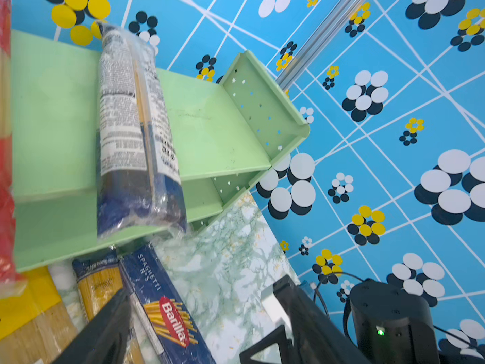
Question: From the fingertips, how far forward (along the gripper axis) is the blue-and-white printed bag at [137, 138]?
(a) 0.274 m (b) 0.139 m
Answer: b

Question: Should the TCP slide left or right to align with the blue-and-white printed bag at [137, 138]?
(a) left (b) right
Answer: a

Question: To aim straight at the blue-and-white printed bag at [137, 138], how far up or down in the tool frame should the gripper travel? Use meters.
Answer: 0.017 m up

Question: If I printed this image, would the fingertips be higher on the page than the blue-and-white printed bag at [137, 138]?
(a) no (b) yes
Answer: a

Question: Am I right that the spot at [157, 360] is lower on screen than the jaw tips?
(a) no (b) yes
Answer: b

